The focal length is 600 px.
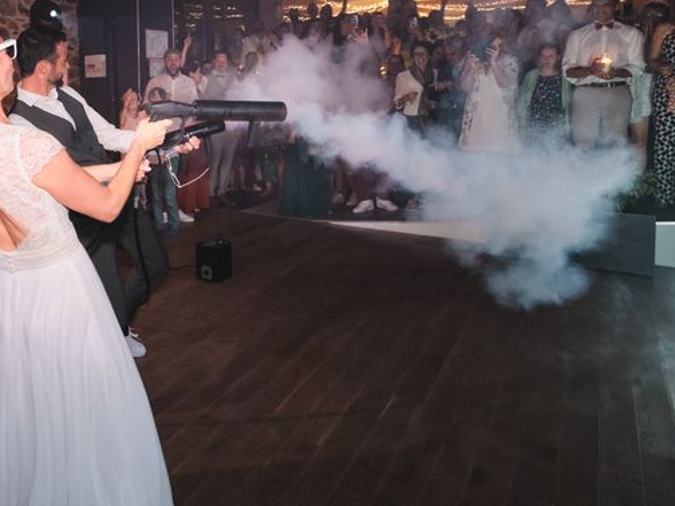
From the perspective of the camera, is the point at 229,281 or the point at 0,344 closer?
the point at 0,344

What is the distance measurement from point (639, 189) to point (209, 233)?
4.06 metres

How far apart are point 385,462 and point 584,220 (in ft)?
11.4

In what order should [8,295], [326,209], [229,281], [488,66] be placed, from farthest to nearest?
[326,209]
[488,66]
[229,281]
[8,295]

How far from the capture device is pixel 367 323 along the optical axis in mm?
3920

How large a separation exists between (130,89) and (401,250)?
3.80 m

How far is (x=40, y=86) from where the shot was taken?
247 cm

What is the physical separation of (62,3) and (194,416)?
6838 millimetres

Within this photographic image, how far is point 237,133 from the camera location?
7.94 meters

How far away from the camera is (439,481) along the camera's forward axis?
2344mm

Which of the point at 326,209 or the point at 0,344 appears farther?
the point at 326,209

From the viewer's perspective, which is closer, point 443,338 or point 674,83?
point 443,338

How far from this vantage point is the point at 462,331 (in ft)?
12.5

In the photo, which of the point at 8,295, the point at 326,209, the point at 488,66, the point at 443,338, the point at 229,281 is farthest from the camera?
the point at 326,209

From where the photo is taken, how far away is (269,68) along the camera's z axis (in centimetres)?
706

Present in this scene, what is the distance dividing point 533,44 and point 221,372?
4487mm

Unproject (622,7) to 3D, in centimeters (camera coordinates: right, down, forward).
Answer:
(296, -256, 626)

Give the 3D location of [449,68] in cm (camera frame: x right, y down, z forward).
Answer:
(120, -199, 645)

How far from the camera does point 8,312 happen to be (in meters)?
1.64

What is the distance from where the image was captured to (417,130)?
6.52 metres

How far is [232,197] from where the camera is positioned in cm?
821

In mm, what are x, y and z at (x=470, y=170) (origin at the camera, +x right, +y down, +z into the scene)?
(1361, -845, 6178)

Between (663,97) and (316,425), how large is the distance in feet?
14.9
